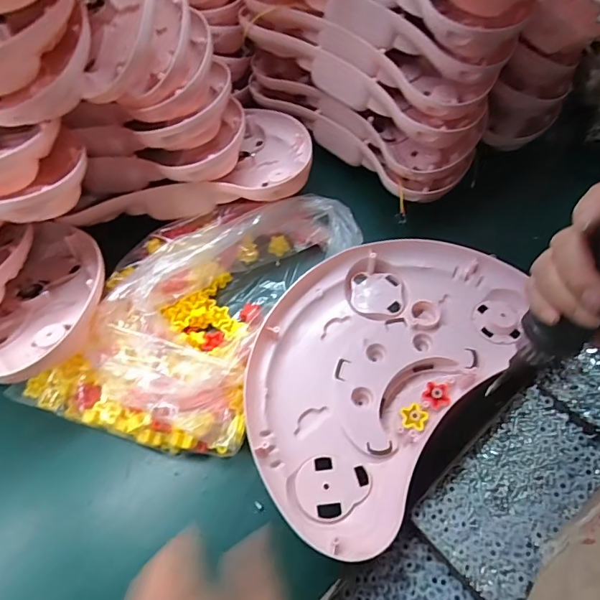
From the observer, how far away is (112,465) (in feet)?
1.448

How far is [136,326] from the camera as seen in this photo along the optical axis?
17.67 inches

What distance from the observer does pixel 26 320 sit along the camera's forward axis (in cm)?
46.8

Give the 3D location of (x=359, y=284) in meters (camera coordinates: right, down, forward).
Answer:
(0.067, -0.017, 0.512)

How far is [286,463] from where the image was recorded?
40.1 cm

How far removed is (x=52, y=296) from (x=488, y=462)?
0.470 m

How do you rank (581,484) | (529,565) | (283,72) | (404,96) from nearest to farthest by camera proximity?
(529,565)
(581,484)
(404,96)
(283,72)

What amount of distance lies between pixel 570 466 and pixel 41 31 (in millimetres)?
590

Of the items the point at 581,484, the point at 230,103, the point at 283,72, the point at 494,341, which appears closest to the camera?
the point at 581,484

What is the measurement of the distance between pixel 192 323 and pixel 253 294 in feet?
0.280

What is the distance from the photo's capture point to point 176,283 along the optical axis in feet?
1.629

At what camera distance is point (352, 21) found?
0.526 metres

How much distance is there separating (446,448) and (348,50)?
463 mm

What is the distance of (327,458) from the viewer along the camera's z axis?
1.341 ft

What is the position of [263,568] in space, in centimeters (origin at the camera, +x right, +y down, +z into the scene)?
(-2.3, 17.1, 29.0)

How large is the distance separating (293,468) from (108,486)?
0.185 metres

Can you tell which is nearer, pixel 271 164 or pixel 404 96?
pixel 404 96

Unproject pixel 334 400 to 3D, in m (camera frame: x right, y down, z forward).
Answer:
(0.033, 0.097, 0.440)

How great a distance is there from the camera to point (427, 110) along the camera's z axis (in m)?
0.509

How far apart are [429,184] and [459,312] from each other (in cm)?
17.4

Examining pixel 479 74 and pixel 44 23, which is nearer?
pixel 44 23

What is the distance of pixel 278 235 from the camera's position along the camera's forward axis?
0.572m
